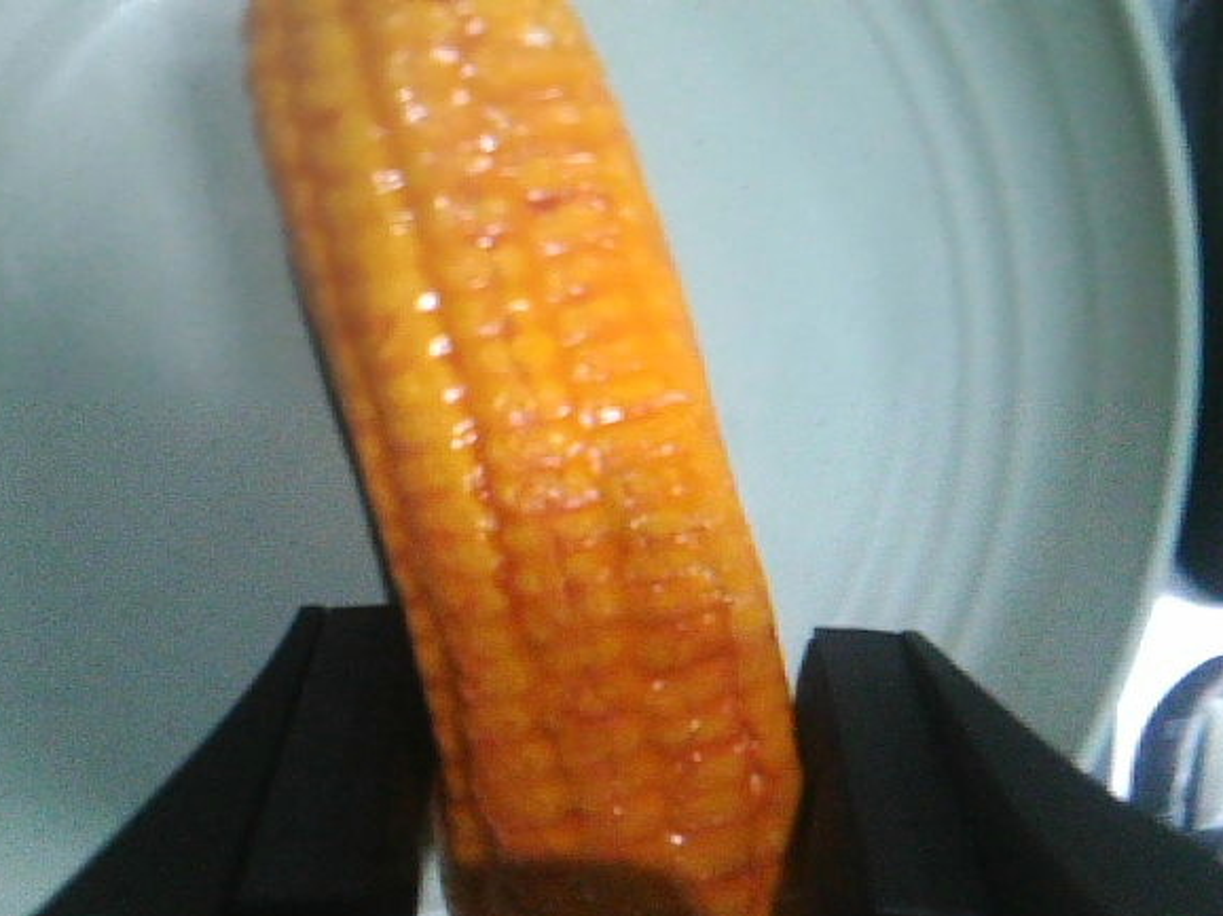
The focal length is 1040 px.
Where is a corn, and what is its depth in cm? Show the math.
Location: (494, 295)
Opposite edges: (383, 536), (724, 453)
Size in the image = √((724 − 383)² + (536 − 453)²) = 351 px
Real size ≈ 3.2 cm
Distance from the camera = focal length × real size / size in the image = 1040 × 3.2 / 351 = 9.5 cm
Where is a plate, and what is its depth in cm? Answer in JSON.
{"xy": [921, 199], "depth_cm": 15.3}
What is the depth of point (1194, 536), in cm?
15.1
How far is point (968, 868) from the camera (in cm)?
8.3
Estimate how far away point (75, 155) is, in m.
0.118
